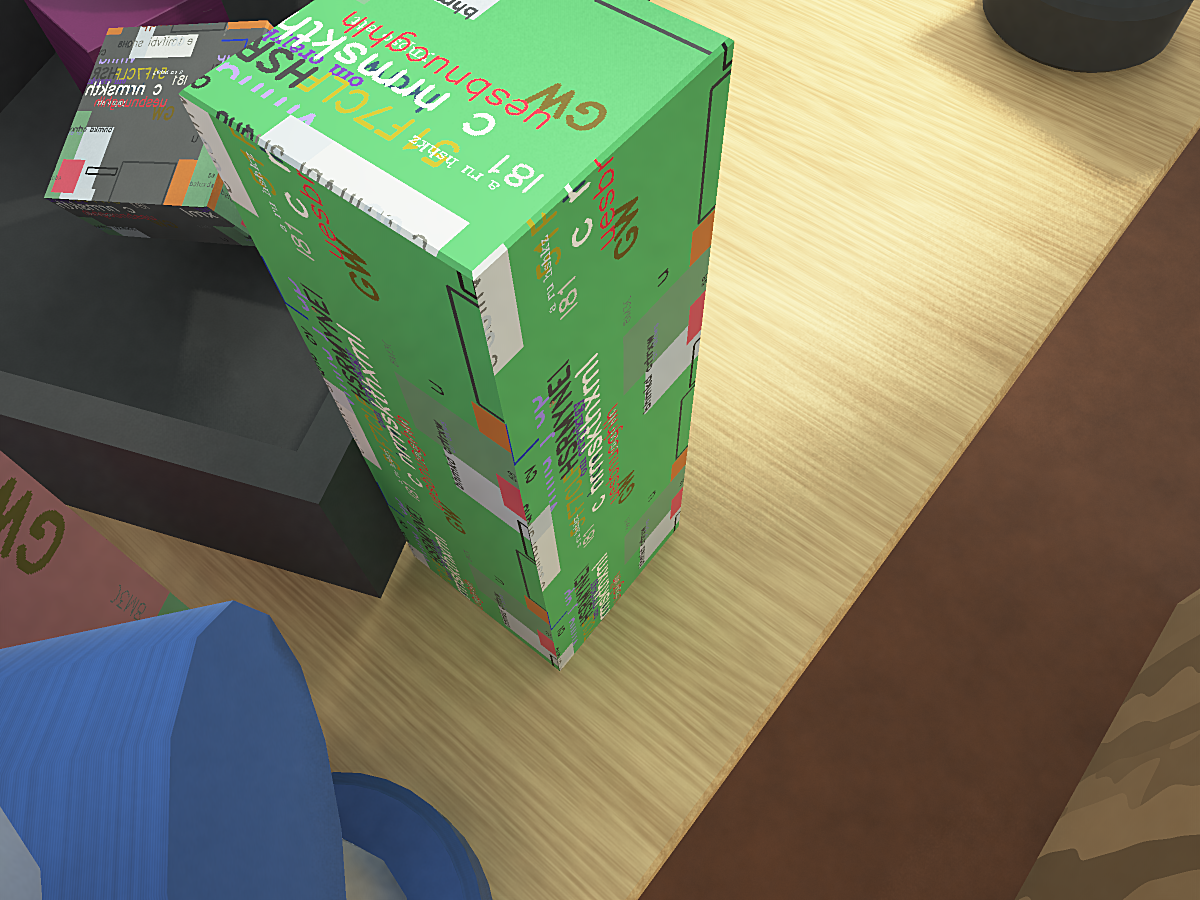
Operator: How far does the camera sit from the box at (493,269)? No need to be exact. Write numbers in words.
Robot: Fourteen centimetres
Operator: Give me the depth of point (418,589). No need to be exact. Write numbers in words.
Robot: Thirty-two centimetres
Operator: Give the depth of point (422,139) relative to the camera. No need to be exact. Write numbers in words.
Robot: Fifteen centimetres
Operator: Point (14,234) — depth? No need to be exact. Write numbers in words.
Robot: Forty-one centimetres
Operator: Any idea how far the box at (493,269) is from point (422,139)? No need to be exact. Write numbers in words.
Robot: Three centimetres
